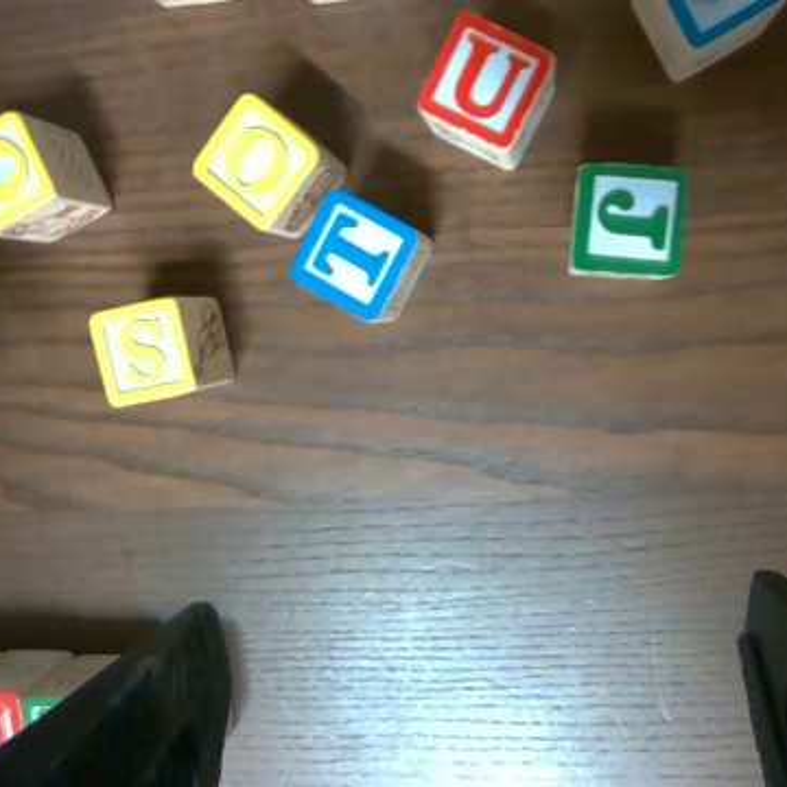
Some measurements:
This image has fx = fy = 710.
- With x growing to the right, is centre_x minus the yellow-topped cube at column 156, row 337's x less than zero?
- no
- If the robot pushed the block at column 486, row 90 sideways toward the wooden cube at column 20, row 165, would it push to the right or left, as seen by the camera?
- left
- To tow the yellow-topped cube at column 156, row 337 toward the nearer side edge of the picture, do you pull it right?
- no
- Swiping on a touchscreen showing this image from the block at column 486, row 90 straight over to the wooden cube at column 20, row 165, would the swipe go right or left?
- left
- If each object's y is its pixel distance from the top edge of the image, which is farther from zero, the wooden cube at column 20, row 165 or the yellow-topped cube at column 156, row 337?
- the yellow-topped cube
